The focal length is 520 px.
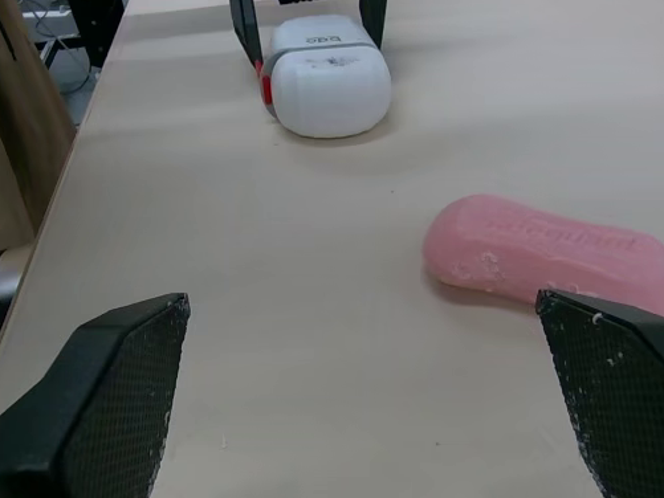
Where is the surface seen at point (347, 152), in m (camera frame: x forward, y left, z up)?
(0.278, -0.008, 0.051)

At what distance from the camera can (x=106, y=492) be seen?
0.06 m

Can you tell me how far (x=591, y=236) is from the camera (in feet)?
0.60

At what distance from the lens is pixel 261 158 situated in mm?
278

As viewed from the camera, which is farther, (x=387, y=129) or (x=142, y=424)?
(x=387, y=129)

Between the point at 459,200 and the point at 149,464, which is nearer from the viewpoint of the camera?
the point at 149,464

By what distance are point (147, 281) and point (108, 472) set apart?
0.15m

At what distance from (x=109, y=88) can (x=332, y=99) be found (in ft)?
0.59

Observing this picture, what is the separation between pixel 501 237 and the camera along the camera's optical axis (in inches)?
7.28

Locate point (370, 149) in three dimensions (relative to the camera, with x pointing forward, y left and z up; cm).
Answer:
(28.0, -2.0, 5.3)

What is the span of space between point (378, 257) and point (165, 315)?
0.14m

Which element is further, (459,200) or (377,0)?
(377,0)

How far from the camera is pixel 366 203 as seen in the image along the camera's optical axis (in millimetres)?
245

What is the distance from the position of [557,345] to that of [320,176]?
0.18 metres

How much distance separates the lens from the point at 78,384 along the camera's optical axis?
6.1cm

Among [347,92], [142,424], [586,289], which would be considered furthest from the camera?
[347,92]

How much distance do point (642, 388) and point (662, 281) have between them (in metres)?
0.12

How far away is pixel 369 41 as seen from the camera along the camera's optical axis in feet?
0.96

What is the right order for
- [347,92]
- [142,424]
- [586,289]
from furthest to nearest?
1. [347,92]
2. [586,289]
3. [142,424]

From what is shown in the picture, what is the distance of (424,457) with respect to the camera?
0.455ft

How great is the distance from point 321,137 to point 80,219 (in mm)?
129

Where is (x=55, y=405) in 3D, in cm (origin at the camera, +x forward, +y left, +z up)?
(5.8, 3.2, -1.8)

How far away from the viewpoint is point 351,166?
0.27 metres
